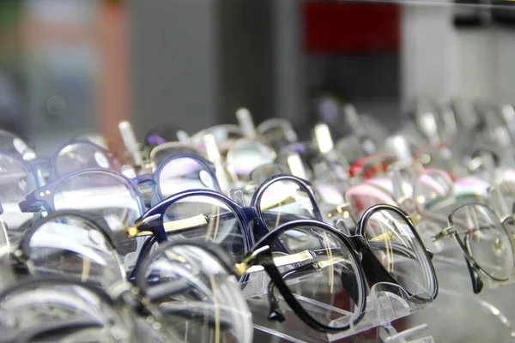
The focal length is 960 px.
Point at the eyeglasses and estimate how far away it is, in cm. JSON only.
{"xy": [121, 187], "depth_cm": 57.6}
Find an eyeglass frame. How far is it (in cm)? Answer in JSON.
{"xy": [130, 183], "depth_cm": 57.5}
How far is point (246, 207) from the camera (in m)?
0.55
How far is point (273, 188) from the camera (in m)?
0.59
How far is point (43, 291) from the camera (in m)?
0.42
